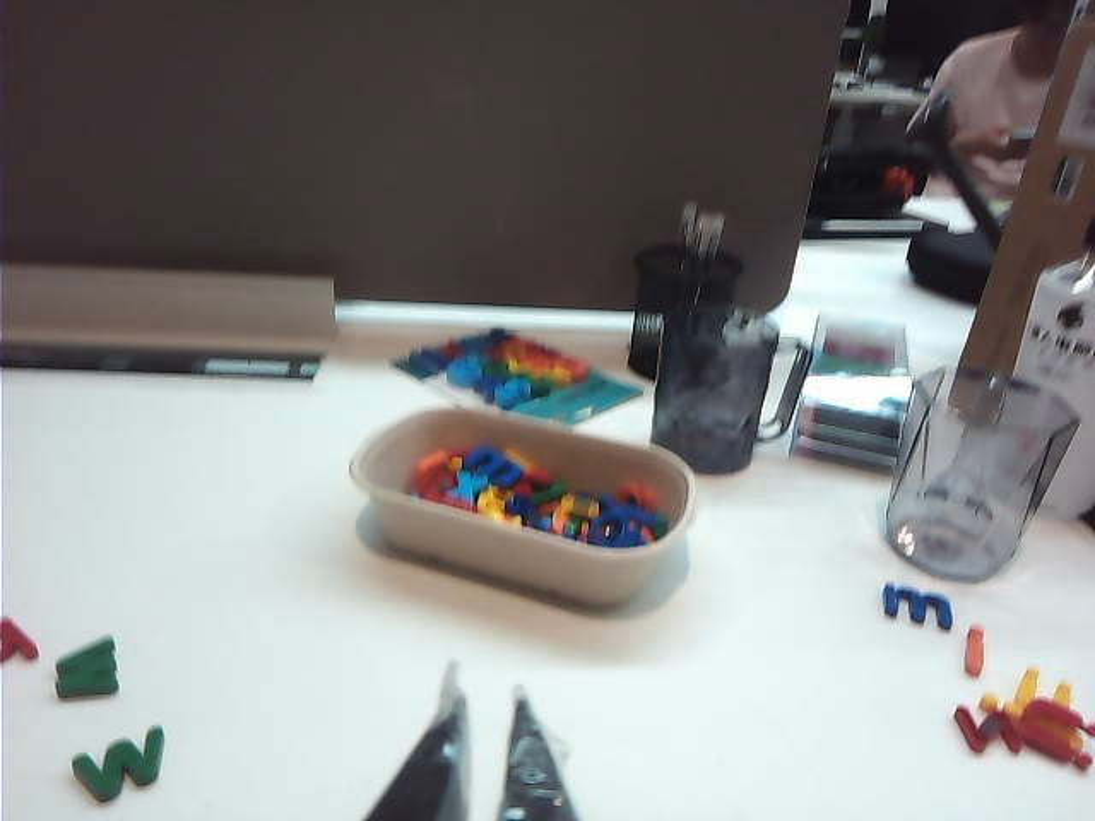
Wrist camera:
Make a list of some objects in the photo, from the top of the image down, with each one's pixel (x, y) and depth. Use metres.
1. black desk lamp: [958, 265], 0.903 m
2. black mesh pen holder: [668, 279], 0.629 m
3. dark glass mug: [716, 360], 0.493 m
4. clear plastic cup: [979, 452], 0.405 m
5. beige plastic tray: [384, 466], 0.453 m

